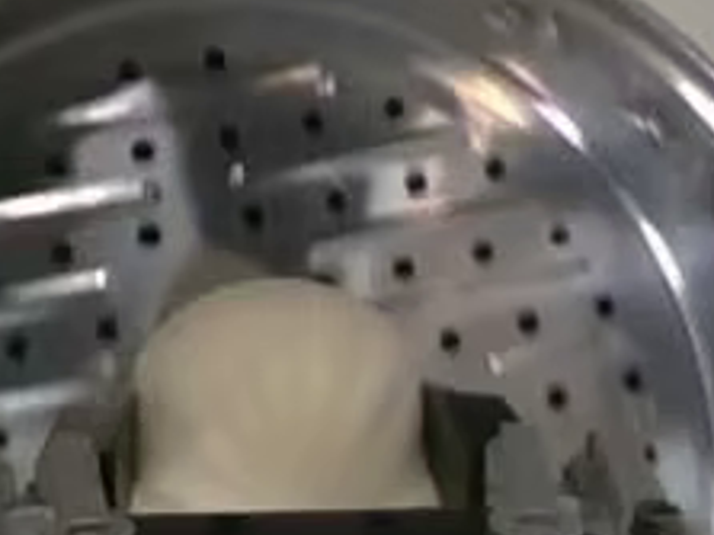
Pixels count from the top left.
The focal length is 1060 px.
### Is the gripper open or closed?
Open, around a pale object

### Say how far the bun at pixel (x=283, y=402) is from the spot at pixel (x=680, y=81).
0.126 m.

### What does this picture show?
A pale, rounded object that looks like a steamed bun sits between the gripper's jaws, above a shiny metal surface dotted with round holes.

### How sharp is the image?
It is rather blurry and low in detail, with bright reflections on the metal.

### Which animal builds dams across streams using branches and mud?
The beaver

